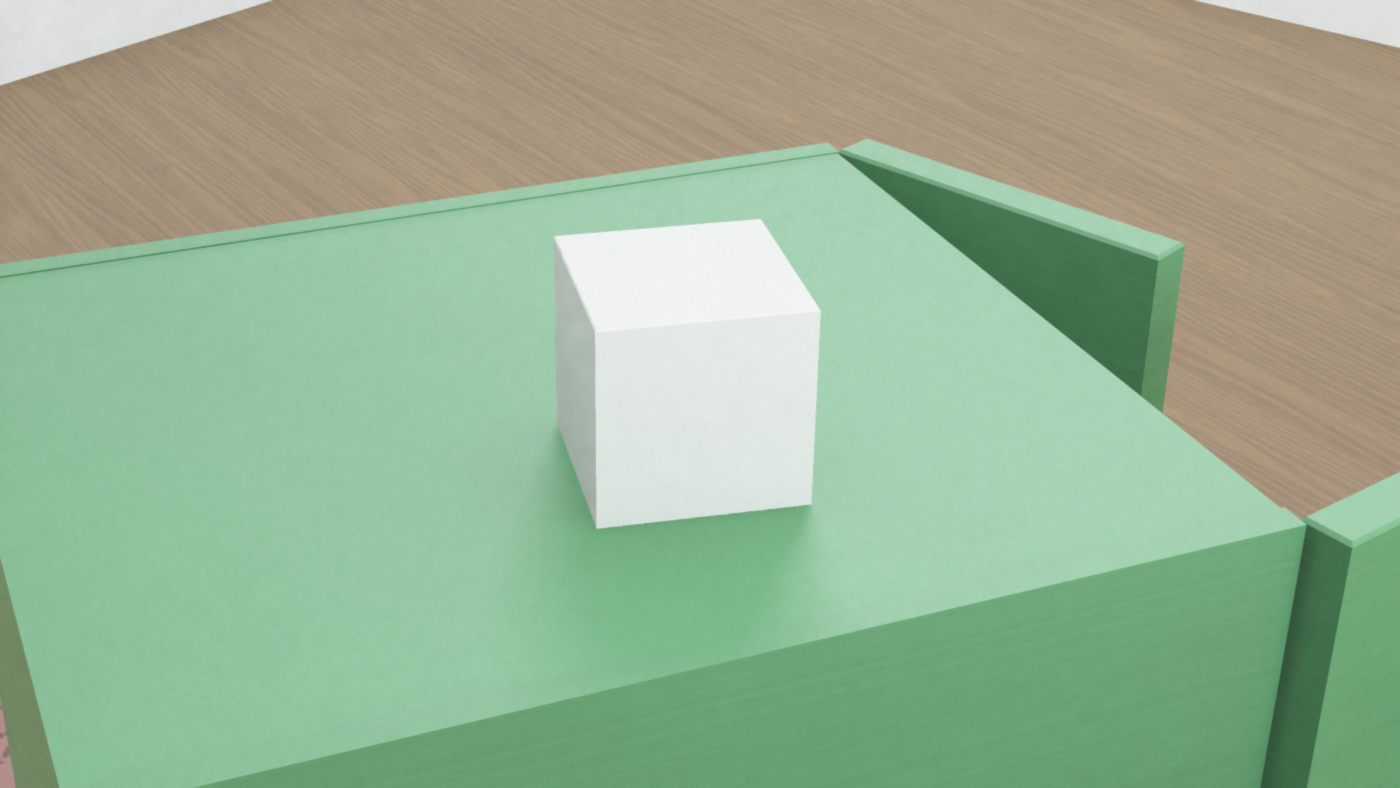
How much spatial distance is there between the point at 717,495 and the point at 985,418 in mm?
77

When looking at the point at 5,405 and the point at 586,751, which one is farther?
the point at 5,405

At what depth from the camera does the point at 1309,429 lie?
237.9 centimetres

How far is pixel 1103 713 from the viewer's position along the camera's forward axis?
46.4cm

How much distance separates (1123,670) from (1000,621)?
0.038 m

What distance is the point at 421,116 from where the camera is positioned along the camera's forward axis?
3.165m

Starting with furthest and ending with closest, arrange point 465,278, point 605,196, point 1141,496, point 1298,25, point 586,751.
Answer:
1. point 1298,25
2. point 605,196
3. point 465,278
4. point 1141,496
5. point 586,751

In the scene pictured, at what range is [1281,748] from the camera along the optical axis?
491 mm

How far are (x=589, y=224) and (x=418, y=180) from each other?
239.7 centimetres

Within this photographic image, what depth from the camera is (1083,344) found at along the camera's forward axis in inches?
24.04

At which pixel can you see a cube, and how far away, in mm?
(685, 372), 444 mm

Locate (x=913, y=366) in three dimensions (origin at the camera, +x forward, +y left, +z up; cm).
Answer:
(52.5, -5.2, 0.7)

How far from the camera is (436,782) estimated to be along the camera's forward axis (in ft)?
1.312

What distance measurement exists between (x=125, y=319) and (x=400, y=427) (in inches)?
3.62

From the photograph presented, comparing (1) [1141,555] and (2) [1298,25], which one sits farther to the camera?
(2) [1298,25]

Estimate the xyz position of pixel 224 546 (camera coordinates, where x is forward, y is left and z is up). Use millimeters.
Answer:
(449, 99, -32)

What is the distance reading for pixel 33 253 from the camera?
8.945ft

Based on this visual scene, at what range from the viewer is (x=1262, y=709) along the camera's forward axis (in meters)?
0.484
